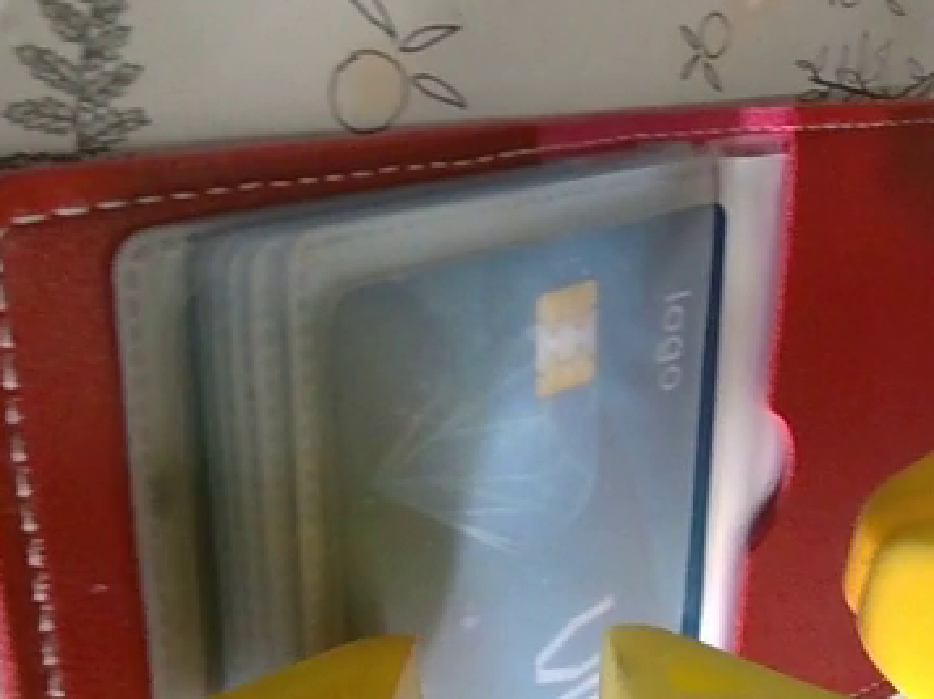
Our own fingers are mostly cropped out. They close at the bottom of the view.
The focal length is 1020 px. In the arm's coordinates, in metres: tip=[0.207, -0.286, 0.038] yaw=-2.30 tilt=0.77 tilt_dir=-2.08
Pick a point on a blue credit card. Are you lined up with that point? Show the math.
Blue credit card: pixel (511, 464)
Where the gripper would land if lowered vertically: (444, 636)
Error right in the image ≈ 0.009 m
Error up in the image ≈ 0.016 m
Image right, in the arm's axes = (cos(yaw), sin(yaw)) = (cos(-2.30), sin(-2.30)) = (-0.666, -0.746)
Image up, in the arm's axes = (-sin(yaw), cos(yaw)) = (0.746, -0.666)
Move = error right * image right + error up * image up = 0.009 * (-0.666, -0.746) + 0.016 * (0.746, -0.666) = (0.006, -0.017) m
Target = tip + move = (0.207, -0.286) + (0.006, -0.017) = (0.213, -0.303) m
Distance to move = sqrt(0.006^2 + (-0.017)^2) = 0.018 m
Lined up (within 0.02 m)? 0.018 < 0.02, so yes
